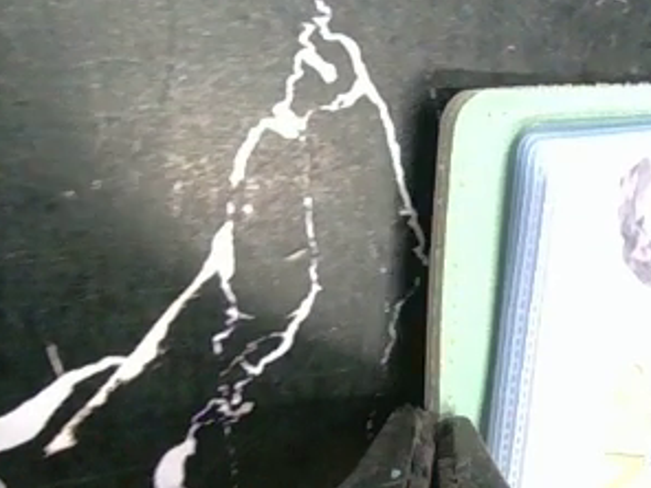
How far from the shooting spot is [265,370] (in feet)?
0.447

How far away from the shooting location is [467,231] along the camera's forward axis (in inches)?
5.31

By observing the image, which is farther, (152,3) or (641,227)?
(641,227)

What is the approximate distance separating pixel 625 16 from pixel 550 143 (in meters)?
0.029

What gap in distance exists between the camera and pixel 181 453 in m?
0.134

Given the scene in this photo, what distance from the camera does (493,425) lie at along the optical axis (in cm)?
14.4

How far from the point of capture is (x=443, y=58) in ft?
0.439

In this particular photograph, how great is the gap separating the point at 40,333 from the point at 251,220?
3.0cm

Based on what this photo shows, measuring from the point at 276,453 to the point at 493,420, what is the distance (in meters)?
0.033

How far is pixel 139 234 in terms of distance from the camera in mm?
122

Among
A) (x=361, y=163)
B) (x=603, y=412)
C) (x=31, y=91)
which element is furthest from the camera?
(x=603, y=412)

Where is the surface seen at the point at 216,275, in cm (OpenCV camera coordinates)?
(-1.4, 0.4, 12.8)

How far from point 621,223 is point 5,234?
8.6cm

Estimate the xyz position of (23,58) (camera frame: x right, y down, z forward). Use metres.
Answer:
(-0.033, -0.020, 0.110)

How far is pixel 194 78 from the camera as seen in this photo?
11.9 centimetres

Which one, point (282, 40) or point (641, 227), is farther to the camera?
point (641, 227)

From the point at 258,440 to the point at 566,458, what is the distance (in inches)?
2.03

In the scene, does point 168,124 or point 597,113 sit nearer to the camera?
point 168,124

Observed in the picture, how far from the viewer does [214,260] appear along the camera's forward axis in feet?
0.419

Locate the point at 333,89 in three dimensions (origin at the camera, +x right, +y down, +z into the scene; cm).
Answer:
(0.1, -2.0, 12.8)

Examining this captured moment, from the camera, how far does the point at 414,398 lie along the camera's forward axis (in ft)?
0.492

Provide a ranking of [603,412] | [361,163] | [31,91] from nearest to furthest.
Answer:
[31,91]
[361,163]
[603,412]

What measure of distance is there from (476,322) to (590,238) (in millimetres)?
22
